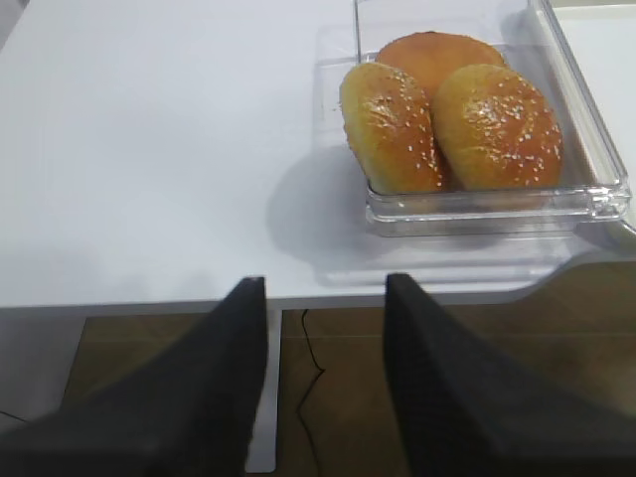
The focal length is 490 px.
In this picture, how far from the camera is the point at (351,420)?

103.7 cm.

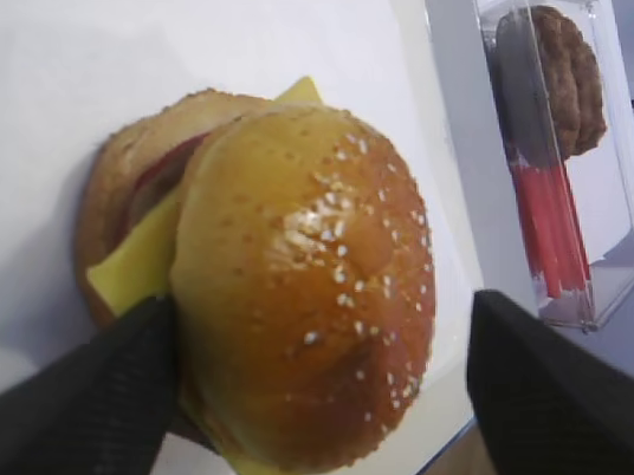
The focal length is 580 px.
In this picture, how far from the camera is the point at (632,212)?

40.3 cm.

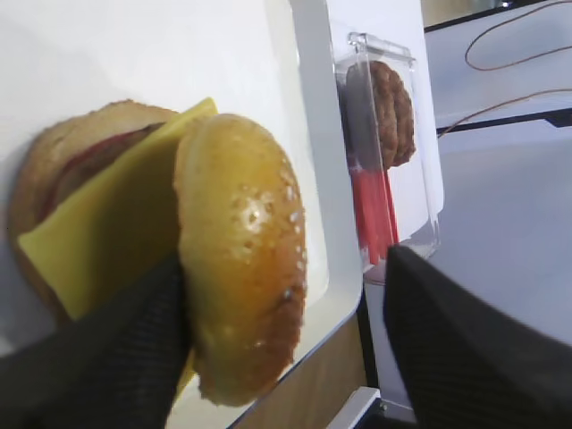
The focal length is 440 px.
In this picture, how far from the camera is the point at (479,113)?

100.6 cm.

